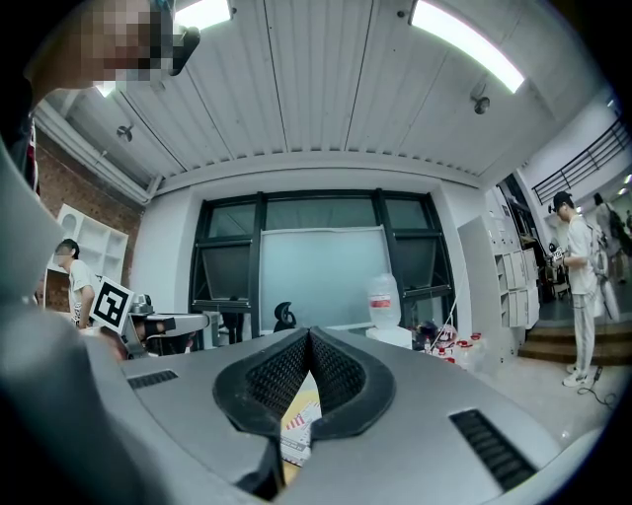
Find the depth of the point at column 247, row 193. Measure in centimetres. 192.1 centimetres.
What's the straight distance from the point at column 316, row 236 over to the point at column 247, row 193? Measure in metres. 1.149 metres.
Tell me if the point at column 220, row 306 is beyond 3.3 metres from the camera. No.
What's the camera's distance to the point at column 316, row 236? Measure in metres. 1.849 metres.
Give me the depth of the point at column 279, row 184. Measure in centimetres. 183.0 centimetres.
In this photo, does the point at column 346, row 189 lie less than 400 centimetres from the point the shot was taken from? Yes.
